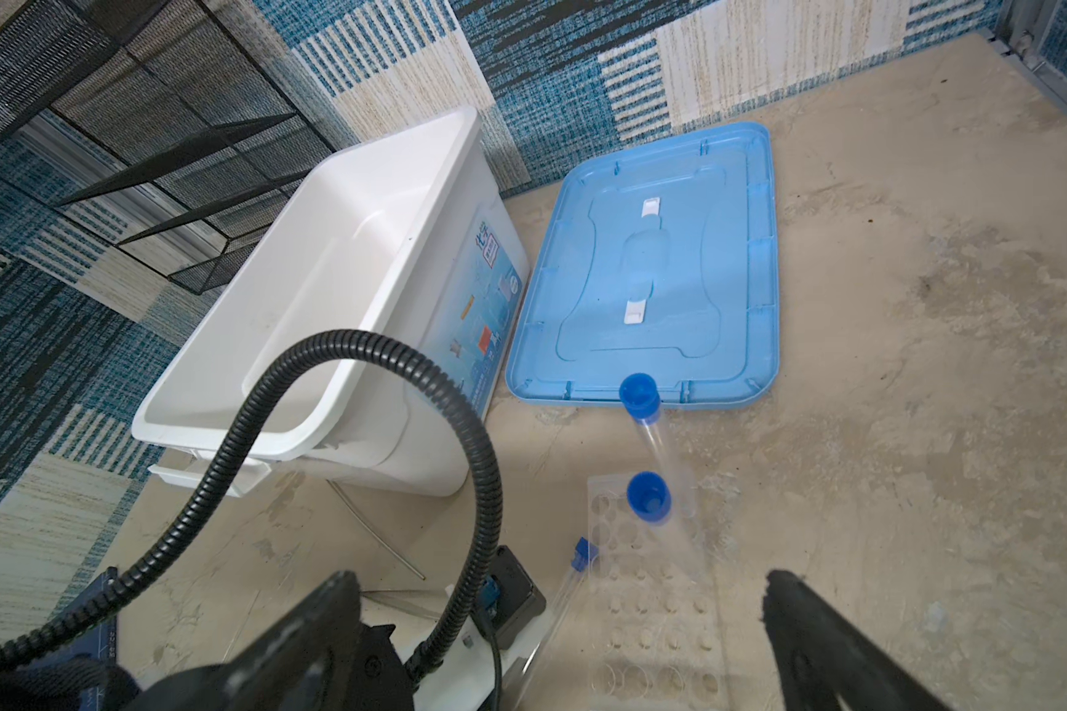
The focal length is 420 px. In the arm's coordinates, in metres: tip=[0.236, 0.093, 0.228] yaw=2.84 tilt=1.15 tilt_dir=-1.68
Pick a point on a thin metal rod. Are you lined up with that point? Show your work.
Thin metal rod: pixel (357, 521)
Where the gripper would land if lowered straight down: (696, 660)
Gap right in the image: about -0.307 m
Gap up in the image: about 0.116 m
Image right, in the arm's axes = (cos(yaw), sin(yaw)) = (cos(2.84), sin(2.84)) = (-0.955, 0.297)
Image up, in the arm's axes = (-sin(yaw), cos(yaw)) = (-0.297, -0.955)
Move = gap right * image right + gap up * image up = -0.307 * (-0.955, 0.297) + 0.116 * (-0.297, -0.955) = (0.259, -0.202) m
New position = tip + move = (0.236, 0.093) + (0.259, -0.202) = (0.495, -0.109) m
Length of the move = sqrt(0.259^2 + (-0.202)^2) = 0.328 m
Lined up (within 0.02 m)? 0.328 >= 0.02, so no
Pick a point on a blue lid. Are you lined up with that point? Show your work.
Blue lid: pixel (653, 290)
Where the gripper would land if lowered straight down: (696, 660)
Gap right in the image: about 0.015 m, after correcting for the viewing angle (in raw pixels, the point is left of the landing spot)
Gap up in the image: about 0.282 m
Image right, in the arm's axes = (cos(yaw), sin(yaw)) = (cos(2.84), sin(2.84)) = (-0.955, 0.297)
Image up, in the arm's axes = (-sin(yaw), cos(yaw)) = (-0.297, -0.955)
Move = gap right * image right + gap up * image up = 0.015 * (-0.955, 0.297) + 0.282 * (-0.297, -0.955) = (-0.098, -0.265) m
New position = tip + move = (0.236, 0.093) + (-0.098, -0.265) = (0.138, -0.172) m
Length of the move = sqrt((-0.098)^2 + (-0.265)^2) = 0.283 m
Lined up (within 0.02 m)? 0.283 >= 0.02, so no
